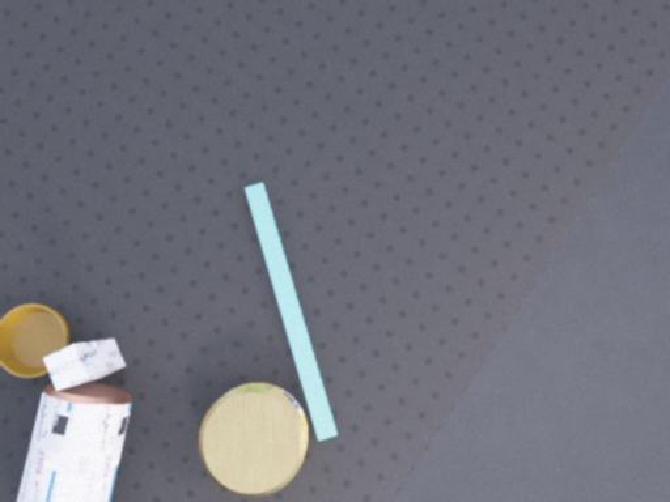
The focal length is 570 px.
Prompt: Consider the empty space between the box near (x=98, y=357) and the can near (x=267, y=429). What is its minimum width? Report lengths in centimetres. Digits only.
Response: 8.5

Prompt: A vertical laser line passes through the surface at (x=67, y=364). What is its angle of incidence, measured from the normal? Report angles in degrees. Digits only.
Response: 0

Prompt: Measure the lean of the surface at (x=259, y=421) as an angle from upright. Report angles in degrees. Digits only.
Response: 90

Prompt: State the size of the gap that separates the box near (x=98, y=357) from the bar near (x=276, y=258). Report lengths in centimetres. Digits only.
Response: 14.1

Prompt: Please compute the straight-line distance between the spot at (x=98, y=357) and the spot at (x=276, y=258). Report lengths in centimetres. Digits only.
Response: 16.2

